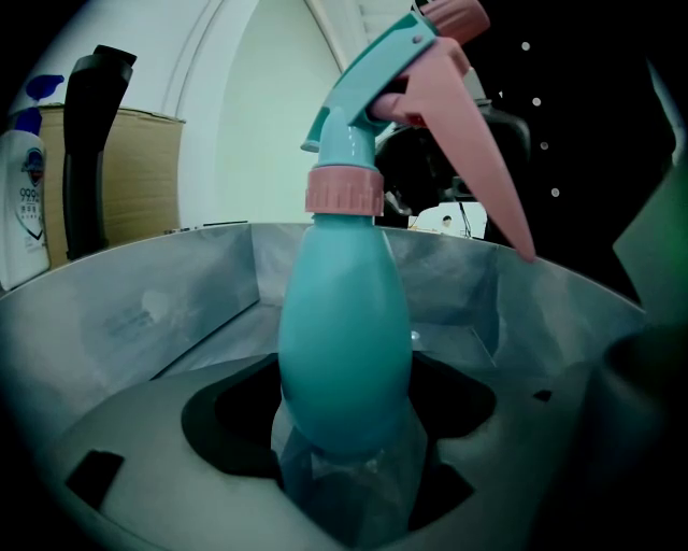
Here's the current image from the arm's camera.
**Question:** Please determine whether the spot at pixel (230,324) is closer to the camera than the spot at pixel (302,284).
**Answer:** No

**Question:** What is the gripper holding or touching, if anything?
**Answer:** A spray bottle

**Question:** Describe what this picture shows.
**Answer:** A fisheye wrist-camera view shows a teal spray bottle with a pink trigger between dark gripper fingers, with a grey metallic-looking surface around it and a cardboard box, a white pump bottle and a black object at the left.

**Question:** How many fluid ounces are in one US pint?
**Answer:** 16 fluid ounces

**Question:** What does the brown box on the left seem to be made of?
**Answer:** Cardboard

**Question:** Where along the depth axis is the pink collar @ (344,193), counting from the camera (metres)?
**Answer:** 0.055

